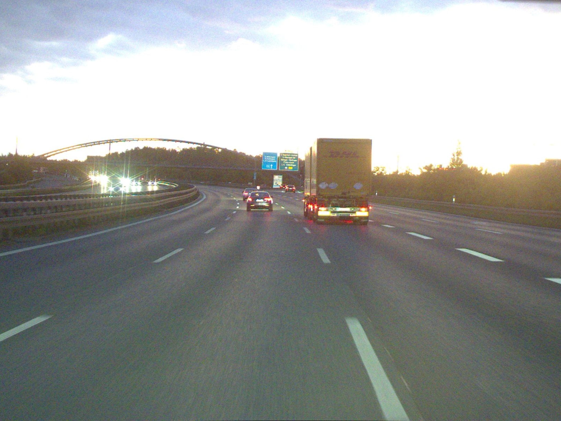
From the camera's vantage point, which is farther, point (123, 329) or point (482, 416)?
point (123, 329)

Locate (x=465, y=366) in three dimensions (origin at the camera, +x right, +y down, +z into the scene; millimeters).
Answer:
(1626, 1356, 10530)

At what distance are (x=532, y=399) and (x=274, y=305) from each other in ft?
25.2

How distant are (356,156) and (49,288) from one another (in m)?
36.2

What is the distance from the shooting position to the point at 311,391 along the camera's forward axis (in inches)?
364

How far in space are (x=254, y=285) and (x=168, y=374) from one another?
375 inches

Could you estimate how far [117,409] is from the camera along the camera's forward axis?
848cm

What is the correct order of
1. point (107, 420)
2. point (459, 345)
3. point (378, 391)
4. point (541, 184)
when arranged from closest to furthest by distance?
point (107, 420) < point (378, 391) < point (459, 345) < point (541, 184)

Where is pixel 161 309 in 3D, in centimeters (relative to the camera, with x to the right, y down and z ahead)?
(-155, 128, 1562)

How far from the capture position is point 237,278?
21316mm

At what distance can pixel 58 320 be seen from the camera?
46.9 ft

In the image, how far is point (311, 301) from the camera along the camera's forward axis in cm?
1692

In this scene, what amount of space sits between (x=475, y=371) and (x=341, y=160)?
44.1 metres

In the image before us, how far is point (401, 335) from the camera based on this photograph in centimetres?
1281

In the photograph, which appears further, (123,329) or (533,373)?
(123,329)

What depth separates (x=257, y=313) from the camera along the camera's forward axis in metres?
15.2

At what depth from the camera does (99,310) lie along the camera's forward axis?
15.4 metres

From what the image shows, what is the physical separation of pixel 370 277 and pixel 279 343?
930cm

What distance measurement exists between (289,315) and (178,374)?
511 centimetres

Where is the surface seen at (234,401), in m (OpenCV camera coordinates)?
(-0.34, 1.39, 8.82)

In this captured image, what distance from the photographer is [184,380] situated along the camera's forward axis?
9.76m

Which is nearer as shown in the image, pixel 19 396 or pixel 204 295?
pixel 19 396

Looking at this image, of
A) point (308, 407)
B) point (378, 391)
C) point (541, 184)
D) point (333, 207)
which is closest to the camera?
point (308, 407)
